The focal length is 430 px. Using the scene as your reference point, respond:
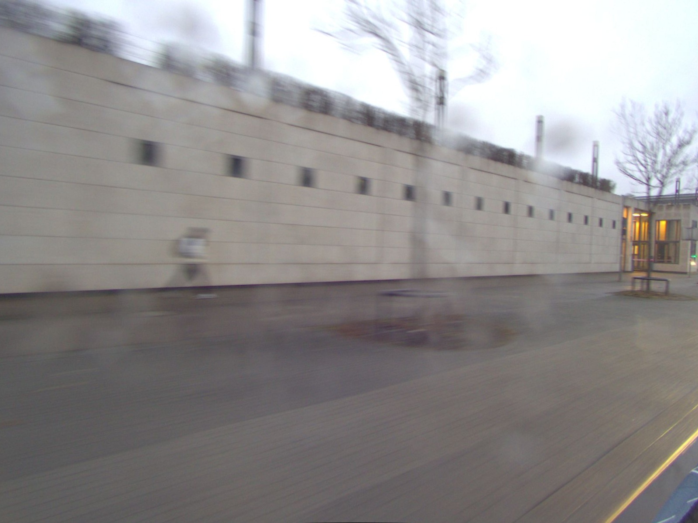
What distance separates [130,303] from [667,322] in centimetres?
1151

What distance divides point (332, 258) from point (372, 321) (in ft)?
22.8

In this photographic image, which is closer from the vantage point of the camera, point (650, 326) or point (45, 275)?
point (650, 326)

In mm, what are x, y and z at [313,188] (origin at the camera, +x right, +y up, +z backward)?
(-1146, 2312, -14148)

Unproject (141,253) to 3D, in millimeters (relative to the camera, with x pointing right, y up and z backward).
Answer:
(-5205, 211, -11002)

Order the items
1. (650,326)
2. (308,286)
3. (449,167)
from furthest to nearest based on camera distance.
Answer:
(449,167) > (308,286) > (650,326)

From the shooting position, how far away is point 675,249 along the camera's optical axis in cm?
4000

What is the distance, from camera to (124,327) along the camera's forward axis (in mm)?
10755

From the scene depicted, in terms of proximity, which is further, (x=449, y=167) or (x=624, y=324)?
(x=449, y=167)

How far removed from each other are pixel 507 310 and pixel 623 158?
10.5m

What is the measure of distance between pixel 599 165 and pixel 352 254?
82.8 feet

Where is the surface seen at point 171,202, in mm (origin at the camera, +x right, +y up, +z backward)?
(-4629, 1471, -11350)

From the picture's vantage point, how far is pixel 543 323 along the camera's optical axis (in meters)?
8.58

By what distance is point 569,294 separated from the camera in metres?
14.0

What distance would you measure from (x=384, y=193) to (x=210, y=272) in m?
7.09

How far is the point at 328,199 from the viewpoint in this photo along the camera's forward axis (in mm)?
14532

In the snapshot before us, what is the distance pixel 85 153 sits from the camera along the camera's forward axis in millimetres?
10107

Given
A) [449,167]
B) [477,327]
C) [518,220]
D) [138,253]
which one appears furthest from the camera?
[518,220]

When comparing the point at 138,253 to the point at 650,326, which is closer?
the point at 650,326

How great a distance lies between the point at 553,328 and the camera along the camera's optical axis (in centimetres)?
798

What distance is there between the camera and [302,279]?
45.9 feet

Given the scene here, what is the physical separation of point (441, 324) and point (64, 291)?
8409 millimetres

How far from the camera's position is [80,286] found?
1016 centimetres
